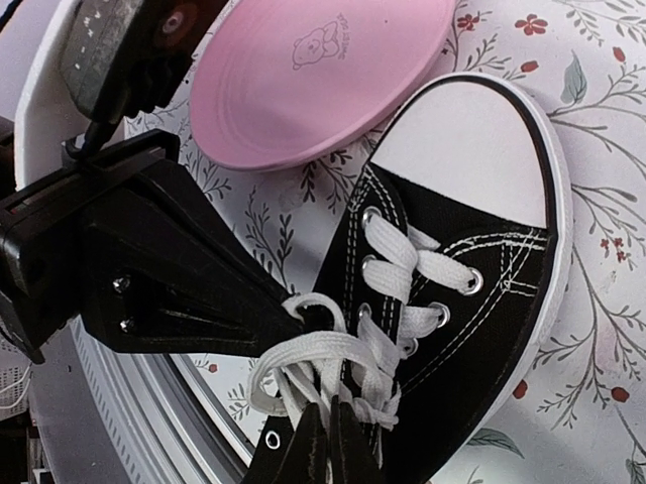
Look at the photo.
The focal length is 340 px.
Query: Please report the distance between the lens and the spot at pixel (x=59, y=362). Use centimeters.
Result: 37.7 centimeters
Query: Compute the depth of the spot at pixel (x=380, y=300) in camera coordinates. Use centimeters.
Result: 10.9 centimeters
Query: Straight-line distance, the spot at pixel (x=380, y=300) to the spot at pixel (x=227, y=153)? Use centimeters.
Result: 13.5 centimeters
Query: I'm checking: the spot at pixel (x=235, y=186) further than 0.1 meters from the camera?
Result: Yes
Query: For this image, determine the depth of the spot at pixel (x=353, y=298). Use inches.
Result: 4.8 inches
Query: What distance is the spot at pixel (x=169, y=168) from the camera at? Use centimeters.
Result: 11.6 centimeters
